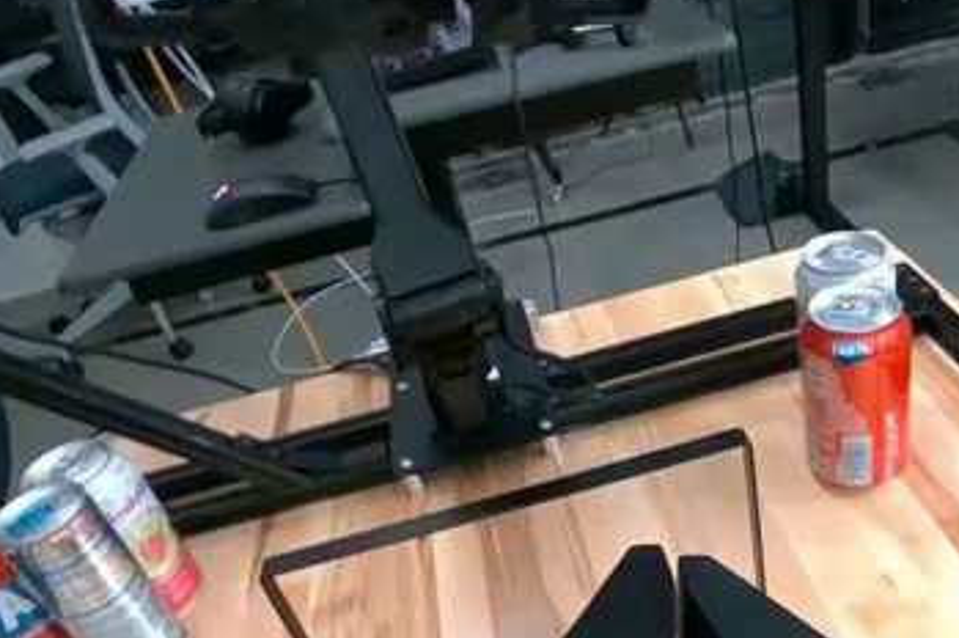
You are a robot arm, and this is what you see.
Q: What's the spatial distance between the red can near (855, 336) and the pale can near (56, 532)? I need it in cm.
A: 46.0 cm
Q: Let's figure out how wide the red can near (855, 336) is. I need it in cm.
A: 6.2 cm
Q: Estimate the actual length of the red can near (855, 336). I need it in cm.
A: 12.7 cm
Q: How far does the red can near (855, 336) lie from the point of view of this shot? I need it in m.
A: 0.514 m
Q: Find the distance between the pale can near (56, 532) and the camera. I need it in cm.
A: 48.4 cm
